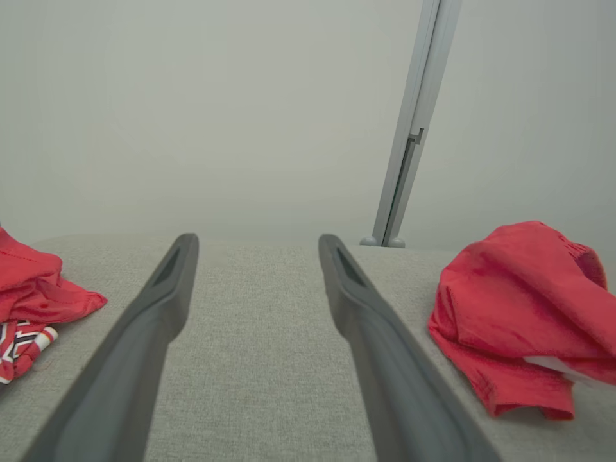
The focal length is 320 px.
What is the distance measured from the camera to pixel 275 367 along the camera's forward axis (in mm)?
253

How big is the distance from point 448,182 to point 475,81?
0.212m

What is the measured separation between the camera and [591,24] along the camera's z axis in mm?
617

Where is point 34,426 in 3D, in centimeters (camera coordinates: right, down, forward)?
(-18.1, 13.1, 18.4)

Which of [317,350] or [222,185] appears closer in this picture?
[317,350]

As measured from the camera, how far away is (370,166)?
712 mm

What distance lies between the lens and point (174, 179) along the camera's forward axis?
0.686 meters

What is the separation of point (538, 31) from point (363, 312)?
2.606 feet

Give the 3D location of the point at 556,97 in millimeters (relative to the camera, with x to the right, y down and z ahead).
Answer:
(503, -273, 675)

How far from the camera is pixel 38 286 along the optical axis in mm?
250

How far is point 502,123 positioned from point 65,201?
3.283 ft

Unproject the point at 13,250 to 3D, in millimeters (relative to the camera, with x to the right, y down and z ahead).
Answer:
(-250, 17, 233)

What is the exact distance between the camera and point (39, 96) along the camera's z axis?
1.899ft

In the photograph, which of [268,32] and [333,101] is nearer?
[268,32]

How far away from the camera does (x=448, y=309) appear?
0.300 metres

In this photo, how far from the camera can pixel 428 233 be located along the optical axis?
2.634ft

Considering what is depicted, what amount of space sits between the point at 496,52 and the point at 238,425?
75.6 cm

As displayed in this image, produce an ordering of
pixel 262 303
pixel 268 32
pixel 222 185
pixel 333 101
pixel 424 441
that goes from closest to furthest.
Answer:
pixel 424 441 < pixel 262 303 < pixel 268 32 < pixel 333 101 < pixel 222 185

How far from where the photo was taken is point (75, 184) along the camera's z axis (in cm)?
66.9

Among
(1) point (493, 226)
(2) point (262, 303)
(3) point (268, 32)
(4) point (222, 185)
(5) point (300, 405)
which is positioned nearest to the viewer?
(5) point (300, 405)

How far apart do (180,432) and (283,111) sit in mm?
587

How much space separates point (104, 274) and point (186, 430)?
223mm

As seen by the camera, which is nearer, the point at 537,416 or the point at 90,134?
the point at 537,416
